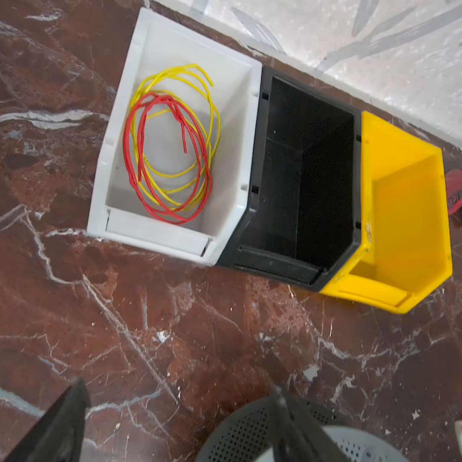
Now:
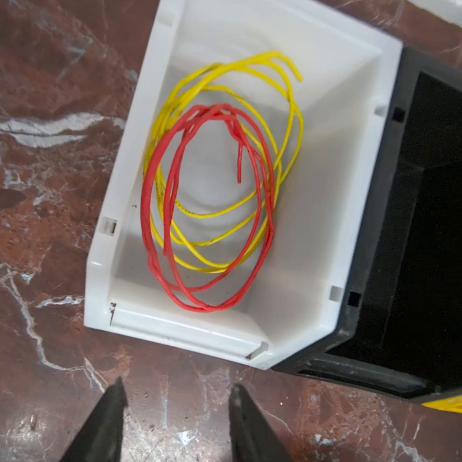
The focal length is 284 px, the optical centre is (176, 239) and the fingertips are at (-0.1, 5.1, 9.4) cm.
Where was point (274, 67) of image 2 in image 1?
[196, 76]
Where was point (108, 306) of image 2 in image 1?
[105, 212]
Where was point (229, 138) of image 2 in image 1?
[174, 122]
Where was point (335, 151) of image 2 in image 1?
[236, 124]
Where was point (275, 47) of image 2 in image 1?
[197, 67]
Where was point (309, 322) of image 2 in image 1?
[231, 208]
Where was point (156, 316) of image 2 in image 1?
[137, 219]
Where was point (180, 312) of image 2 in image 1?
[154, 219]
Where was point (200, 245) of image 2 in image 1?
[163, 190]
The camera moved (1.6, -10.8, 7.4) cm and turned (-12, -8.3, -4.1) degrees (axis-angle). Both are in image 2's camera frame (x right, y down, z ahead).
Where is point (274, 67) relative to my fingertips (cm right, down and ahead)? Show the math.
In image 1: (196, 76)
Lens distortion: small, but non-square pixels can throw off triangulation
Depth ≈ 15.3 cm
Right of the camera ≈ 5.3 cm
Down from the camera ≈ -8.7 cm
Offset = (right, down, depth) - fingertips = (5.3, -8.7, 15.3) - (-0.1, 5.1, 9.4) = (5.4, -13.8, 5.9) cm
Between the fingers? no
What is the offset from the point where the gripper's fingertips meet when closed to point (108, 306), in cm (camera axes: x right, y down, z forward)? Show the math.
In image 1: (105, 212)
Lens distortion: small
Corrected for the turn = (105, 212) rotated by (12, 8.3, 4.1) degrees = (150, 148)
Shift in y = 148 - 306 = -158 px
Pixels from centre = 148 - 239 = -91 px
Depth = (focal length × move down - pixels from centre × move ahead) / shift = (284 × (-10.8) - (-91) × 7.4) / (-158) = (-3067.2 - (-673.4)) / (-158) = -2393.8 / (-158) = 15.2 cm
Right of the camera ≈ -3.6 cm
Down from the camera ≈ 3.3 cm
Offset = (right, down, depth) - fingertips = (-3.6, 3.3, 15.2) - (-0.1, 5.1, 9.4) = (-3.5, -1.8, 5.8) cm
Between the fingers? no
